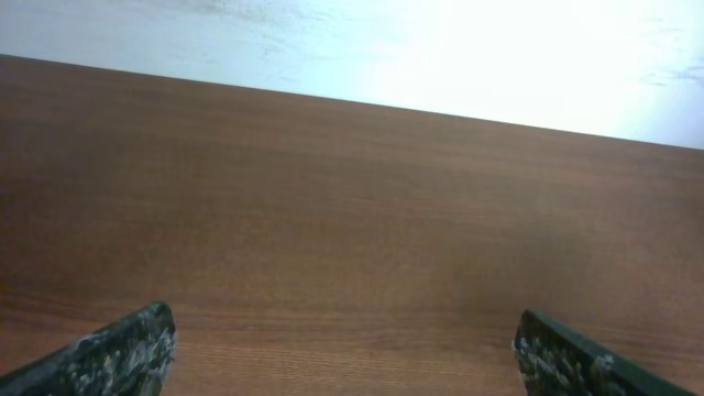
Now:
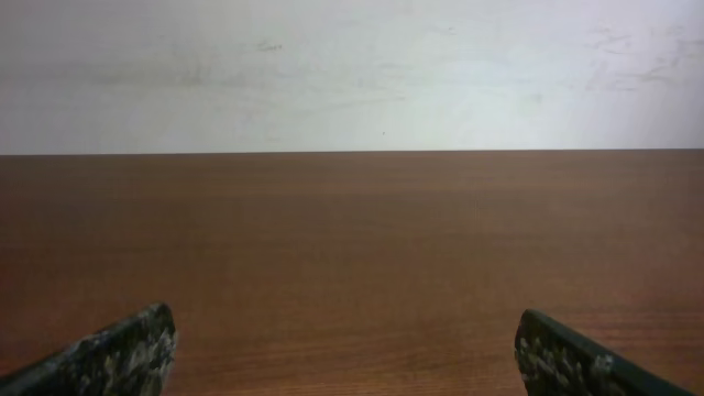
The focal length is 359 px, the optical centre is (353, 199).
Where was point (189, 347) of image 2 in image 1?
[204, 302]
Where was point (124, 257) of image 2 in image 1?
[145, 203]
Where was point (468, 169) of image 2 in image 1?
[472, 144]
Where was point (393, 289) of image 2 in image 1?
[377, 270]
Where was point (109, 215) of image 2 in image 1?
[127, 151]
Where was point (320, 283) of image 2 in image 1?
[316, 255]
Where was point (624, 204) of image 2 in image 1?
[605, 207]
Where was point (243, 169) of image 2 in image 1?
[255, 111]
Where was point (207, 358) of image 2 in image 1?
[218, 314]
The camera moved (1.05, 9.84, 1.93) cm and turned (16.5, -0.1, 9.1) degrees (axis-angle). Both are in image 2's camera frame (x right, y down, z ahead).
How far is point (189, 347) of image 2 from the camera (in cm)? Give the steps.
Match in image 1: (204, 302)
Lens distortion: small
With the camera's turn undone = (204, 302) rotated by (-16.5, 0.1, -9.1) degrees = (212, 455)
Disparity in y = 455 − 347 = 108 px
Pixels from centre = 455 − 199 = 256 px
Depth = (focal length × move down − pixels from centre × move ahead) / disparity = (359 × 9.84 − 256 × 1.93) / 108 = (3532.56 − 494.08) / 108 = 3038.48 / 108 = 28.1 cm
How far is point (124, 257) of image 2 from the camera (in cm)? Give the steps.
Match in image 1: (145, 203)
Lens distortion: small
With the camera's turn undone = (145, 203) rotated by (-16.5, 0.1, -9.1) degrees = (145, 345)
Disparity in y = 345 − 257 = 88 px
Pixels from centre = 345 − 199 = 146 px
Depth = (focal length × move down − pixels from centre × move ahead) / disparity = (359 × 9.84 − 146 × 1.93) / 88 = (3532.56 − 281.78) / 88 = 3250.78 / 88 = 36.9 cm
